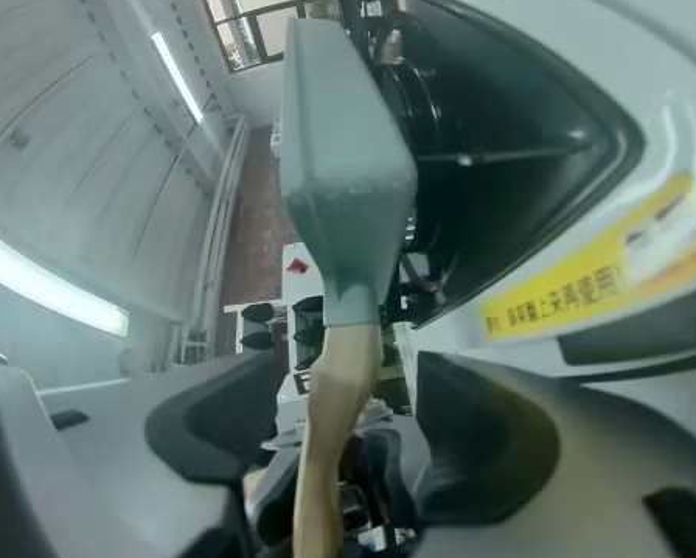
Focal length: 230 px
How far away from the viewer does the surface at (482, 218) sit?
roughly 7 cm
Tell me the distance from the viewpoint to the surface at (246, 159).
roughly 351 cm
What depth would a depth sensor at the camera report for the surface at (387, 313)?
roughly 20 cm
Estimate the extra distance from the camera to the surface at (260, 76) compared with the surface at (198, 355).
roughly 73 cm
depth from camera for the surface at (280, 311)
roughly 187 cm
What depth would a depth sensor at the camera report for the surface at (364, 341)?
roughly 10 cm
